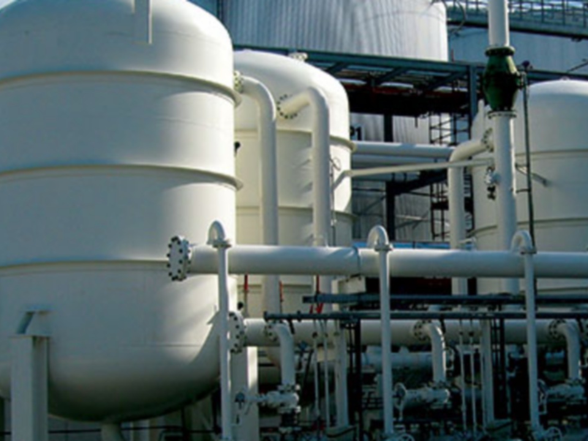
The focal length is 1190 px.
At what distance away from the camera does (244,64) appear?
1802 cm

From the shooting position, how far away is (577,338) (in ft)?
51.3

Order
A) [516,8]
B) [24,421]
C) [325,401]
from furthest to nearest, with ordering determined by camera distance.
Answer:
[516,8] → [325,401] → [24,421]

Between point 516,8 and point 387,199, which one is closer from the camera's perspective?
point 387,199

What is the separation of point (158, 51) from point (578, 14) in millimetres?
22568

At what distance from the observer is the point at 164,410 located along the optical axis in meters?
13.7

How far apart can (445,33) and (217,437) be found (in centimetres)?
1590

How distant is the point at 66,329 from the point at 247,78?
15.3 ft

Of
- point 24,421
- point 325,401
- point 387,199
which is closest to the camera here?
point 24,421

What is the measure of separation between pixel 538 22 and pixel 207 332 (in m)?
21.7

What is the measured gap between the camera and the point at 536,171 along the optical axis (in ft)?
61.0

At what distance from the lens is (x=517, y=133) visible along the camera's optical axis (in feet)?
60.7

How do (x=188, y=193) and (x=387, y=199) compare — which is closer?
(x=188, y=193)

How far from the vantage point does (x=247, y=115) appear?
56.9 feet

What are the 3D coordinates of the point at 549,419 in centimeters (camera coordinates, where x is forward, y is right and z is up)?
(1729, 372, -289)

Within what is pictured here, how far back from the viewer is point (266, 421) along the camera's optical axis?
1839 cm

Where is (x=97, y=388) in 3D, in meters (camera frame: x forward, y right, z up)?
(12.94, -2.14, -1.82)

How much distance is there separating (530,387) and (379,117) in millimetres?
13889

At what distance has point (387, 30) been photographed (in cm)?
2653

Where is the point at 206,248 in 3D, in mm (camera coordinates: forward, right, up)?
(13071, -960, -313)

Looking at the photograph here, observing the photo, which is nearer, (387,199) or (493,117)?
(493,117)

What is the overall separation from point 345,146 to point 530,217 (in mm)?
3415

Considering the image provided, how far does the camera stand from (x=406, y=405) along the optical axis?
14913mm
